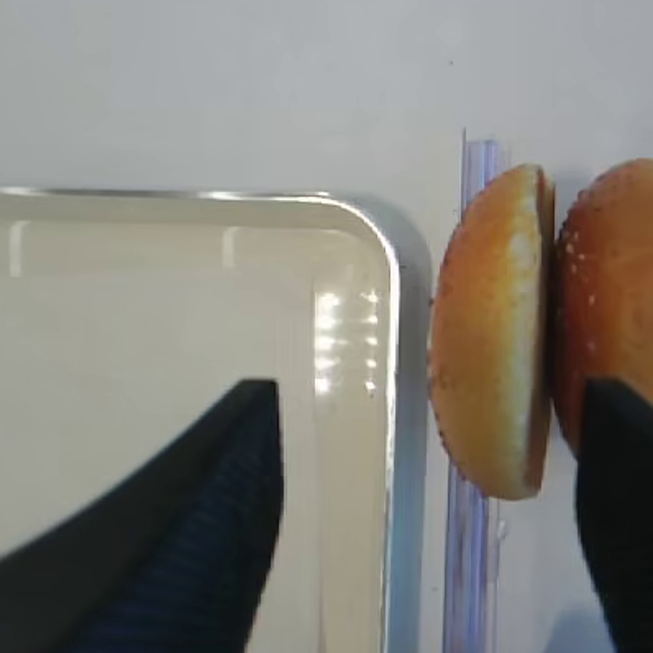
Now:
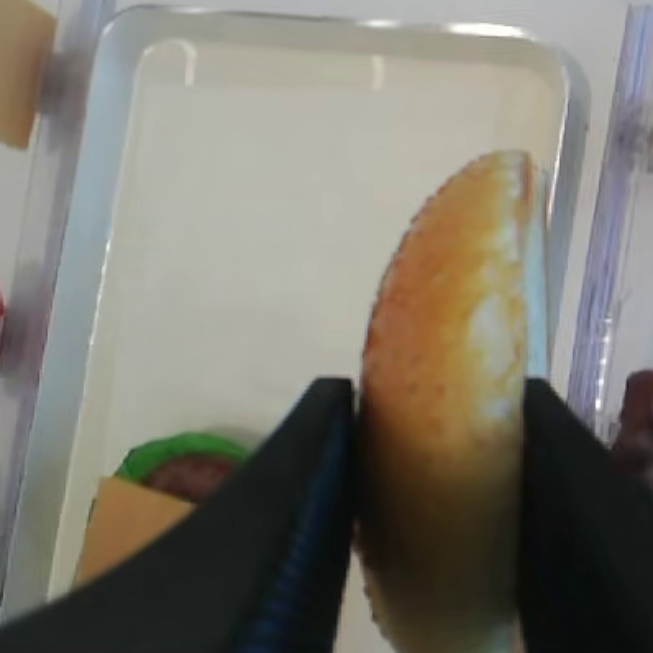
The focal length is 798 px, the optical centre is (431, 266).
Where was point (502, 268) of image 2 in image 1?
moved
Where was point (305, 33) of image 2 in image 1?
[31, 212]
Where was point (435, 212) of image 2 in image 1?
moved
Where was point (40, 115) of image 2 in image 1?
out of view
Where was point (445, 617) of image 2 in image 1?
moved
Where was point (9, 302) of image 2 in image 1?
out of view
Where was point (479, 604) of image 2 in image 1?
moved
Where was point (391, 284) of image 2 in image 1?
moved
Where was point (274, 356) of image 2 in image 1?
out of view
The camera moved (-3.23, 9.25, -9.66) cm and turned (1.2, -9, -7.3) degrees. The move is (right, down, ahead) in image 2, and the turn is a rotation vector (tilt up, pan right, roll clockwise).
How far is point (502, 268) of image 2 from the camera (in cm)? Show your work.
Same point in image 1: it moved, so can't triangulate
Depth ≈ 11.0 cm
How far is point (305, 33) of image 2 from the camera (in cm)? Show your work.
Same point in image 1: (31, 212)
Lens distortion: small
With the camera's turn undone = (31, 212) rotated by (-1.2, 9, 7.3) degrees = (186, 192)
Disparity in y = 192 - 33 = 159 px
Pixels from centre = 192 - 266 = -74 px
Depth = (focal length · move down - pixels from centre · move ahead) / disparity = (798 · 9.25 - (-74) · (-9.66)) / 159 = (7381.5 - 714.84) / 159 = 6666.66 / 159 = 41.9 cm
